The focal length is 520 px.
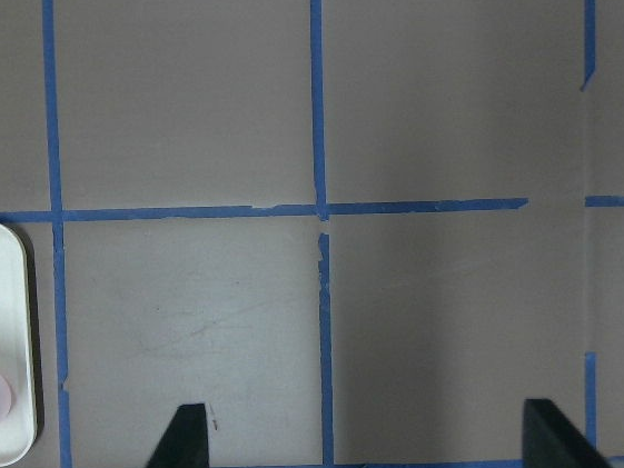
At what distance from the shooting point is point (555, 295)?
468 mm

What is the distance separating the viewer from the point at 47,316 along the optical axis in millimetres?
481

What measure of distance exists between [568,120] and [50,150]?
0.472 metres

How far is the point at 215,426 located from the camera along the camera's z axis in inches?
18.94

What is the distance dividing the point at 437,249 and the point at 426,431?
16.9 cm

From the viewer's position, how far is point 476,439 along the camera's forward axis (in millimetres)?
475

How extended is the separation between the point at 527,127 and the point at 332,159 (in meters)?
0.180

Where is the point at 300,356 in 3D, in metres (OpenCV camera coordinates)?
(-0.010, 0.113, 0.476)

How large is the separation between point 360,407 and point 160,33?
0.387 m

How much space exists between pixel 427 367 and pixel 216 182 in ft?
0.843

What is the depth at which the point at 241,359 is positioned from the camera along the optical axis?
0.478 m

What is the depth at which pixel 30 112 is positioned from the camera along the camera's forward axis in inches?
18.64

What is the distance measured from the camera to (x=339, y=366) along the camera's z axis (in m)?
0.476

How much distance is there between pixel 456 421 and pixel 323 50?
0.361 meters

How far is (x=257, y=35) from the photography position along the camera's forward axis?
46.5cm

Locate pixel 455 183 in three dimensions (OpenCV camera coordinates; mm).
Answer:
(130, -46, 466)

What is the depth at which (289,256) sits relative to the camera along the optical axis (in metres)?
0.473

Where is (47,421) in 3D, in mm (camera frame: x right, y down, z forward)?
(-246, 174, 485)
